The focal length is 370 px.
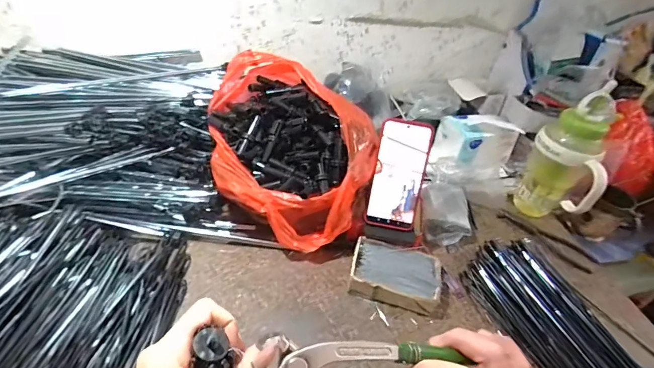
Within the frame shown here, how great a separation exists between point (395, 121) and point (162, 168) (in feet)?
1.23

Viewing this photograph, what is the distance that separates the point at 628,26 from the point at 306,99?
0.98 meters

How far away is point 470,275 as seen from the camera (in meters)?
0.58

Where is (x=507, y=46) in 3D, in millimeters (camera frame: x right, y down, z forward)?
(435, -332, 883)

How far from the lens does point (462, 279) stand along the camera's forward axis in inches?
23.11

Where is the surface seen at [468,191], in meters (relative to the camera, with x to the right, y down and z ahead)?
(0.294, 0.016, 0.766)

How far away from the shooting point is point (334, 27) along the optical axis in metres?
0.80

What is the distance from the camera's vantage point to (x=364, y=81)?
30.83 inches

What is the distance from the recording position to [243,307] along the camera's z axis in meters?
0.51

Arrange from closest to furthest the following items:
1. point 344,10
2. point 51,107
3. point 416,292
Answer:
point 416,292, point 51,107, point 344,10

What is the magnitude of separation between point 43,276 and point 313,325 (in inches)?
13.08

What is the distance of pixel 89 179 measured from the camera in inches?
22.29

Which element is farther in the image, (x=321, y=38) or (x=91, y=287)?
(x=321, y=38)

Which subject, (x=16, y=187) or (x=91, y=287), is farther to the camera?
(x=16, y=187)

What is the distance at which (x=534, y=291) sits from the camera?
56.5cm

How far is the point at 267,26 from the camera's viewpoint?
0.76 meters

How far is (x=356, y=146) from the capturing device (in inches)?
22.68

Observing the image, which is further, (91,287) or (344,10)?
(344,10)

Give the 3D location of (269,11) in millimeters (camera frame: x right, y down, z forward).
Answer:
(-116, -348, 743)

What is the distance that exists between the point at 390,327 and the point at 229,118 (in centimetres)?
41.9

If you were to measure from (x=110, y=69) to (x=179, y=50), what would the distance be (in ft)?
0.47

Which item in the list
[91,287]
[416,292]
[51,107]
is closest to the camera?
[91,287]

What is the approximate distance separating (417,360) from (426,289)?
305 millimetres
